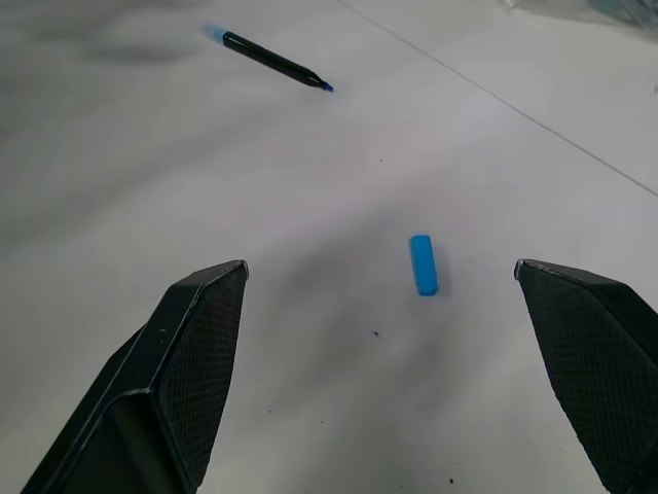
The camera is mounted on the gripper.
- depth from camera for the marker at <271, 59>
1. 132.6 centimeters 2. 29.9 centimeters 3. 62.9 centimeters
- 2
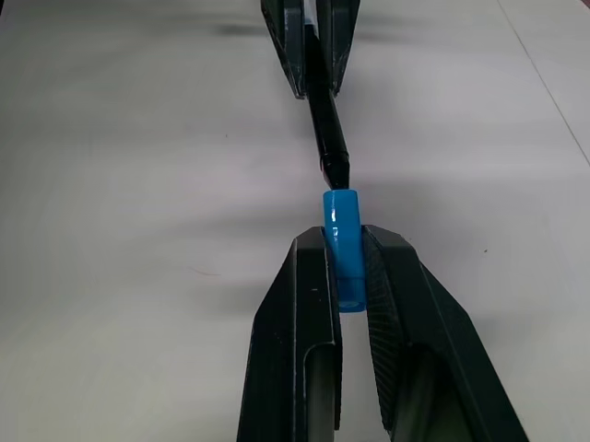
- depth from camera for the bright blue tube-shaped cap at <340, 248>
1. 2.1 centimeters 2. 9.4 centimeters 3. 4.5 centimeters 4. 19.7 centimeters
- 2
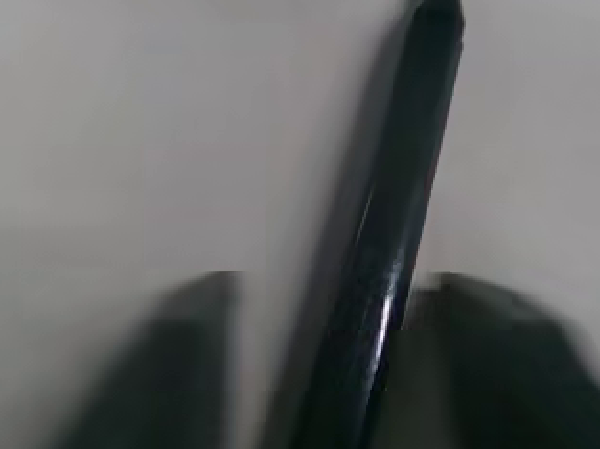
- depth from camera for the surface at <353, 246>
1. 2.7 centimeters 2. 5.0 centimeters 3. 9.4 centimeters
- 3
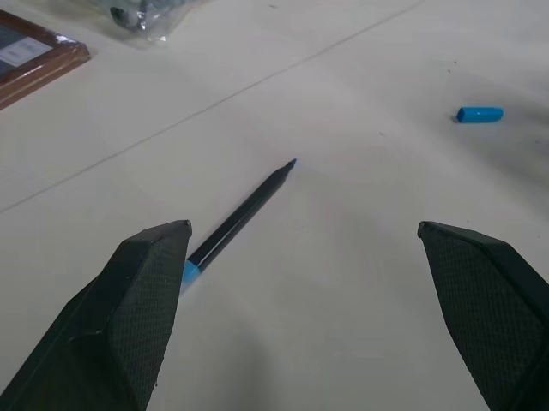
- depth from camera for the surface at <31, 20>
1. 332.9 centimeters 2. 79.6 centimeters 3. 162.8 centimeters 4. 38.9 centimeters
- 4
